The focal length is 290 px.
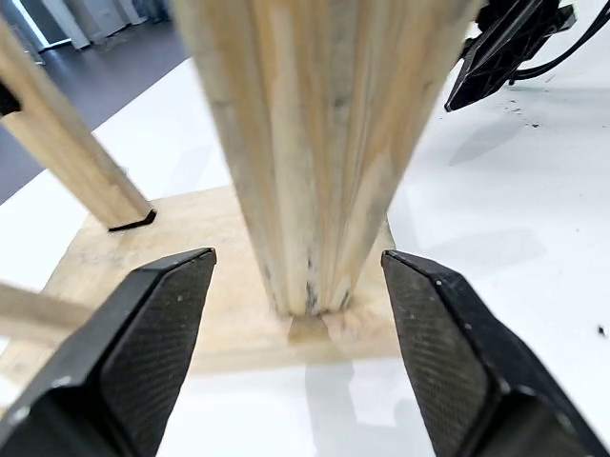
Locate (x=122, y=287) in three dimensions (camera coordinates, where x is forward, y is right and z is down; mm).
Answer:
(67, -42, 10)

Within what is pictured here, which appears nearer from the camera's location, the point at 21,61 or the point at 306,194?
the point at 306,194

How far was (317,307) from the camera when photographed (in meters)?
0.141

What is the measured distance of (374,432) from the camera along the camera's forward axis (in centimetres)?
12.7

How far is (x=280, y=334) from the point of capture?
146 millimetres

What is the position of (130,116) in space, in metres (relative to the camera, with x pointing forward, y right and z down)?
(0.436, -0.263, -0.191)

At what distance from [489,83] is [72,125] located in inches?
9.52

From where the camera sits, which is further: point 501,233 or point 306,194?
point 501,233

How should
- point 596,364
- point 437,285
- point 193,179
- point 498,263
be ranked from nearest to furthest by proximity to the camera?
point 437,285 → point 596,364 → point 498,263 → point 193,179

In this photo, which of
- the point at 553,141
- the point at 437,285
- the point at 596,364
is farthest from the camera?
the point at 553,141

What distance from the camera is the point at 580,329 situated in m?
0.135

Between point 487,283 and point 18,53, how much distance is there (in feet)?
0.864

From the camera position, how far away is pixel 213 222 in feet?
0.673

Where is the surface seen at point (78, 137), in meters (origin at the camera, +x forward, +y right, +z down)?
(0.167, -0.131, -0.061)

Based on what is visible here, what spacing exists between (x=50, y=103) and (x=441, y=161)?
0.848 ft

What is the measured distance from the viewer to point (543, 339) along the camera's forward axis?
0.447ft

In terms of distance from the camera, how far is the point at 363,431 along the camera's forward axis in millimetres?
128

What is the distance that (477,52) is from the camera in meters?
0.163

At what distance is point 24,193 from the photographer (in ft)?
1.136

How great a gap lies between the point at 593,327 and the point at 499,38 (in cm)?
15.8

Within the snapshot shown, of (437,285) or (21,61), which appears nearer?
(437,285)

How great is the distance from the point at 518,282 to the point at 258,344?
14.3 cm

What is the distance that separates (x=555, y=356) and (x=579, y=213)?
0.329ft
